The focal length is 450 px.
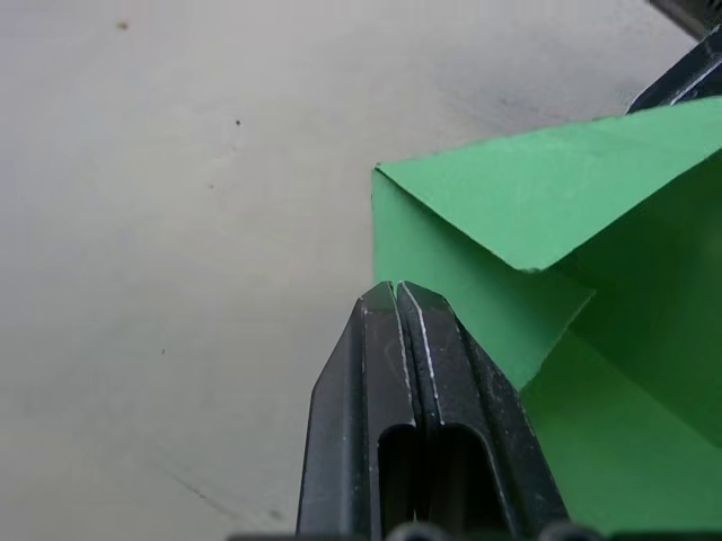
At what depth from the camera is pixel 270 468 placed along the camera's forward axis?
0.099 metres

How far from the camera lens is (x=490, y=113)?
16.1cm

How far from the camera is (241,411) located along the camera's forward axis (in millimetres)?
104

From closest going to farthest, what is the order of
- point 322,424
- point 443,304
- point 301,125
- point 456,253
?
point 322,424 → point 443,304 → point 456,253 → point 301,125

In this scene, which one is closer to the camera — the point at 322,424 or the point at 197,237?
the point at 322,424

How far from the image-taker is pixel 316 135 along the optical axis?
14.9 cm

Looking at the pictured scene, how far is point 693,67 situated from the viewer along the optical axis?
105 mm

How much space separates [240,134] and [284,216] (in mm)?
37

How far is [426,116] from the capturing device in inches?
6.22

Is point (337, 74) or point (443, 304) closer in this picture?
point (443, 304)

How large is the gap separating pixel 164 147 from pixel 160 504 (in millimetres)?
105

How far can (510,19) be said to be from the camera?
0.620ft

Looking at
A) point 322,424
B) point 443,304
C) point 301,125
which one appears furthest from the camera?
point 301,125

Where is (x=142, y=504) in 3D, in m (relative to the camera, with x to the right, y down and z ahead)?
(-0.047, 0.050, 0.094)

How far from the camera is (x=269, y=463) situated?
0.325 ft

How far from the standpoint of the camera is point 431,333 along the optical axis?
0.071m

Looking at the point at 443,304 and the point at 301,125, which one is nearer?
the point at 443,304

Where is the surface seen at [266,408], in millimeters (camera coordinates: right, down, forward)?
(-22, 33, 105)

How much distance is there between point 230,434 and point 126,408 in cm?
2.6

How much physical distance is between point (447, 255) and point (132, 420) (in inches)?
3.31

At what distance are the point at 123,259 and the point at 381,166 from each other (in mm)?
77

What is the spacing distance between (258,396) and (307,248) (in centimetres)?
4.3

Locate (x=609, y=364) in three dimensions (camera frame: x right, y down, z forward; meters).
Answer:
(0.060, 0.023, 0.107)
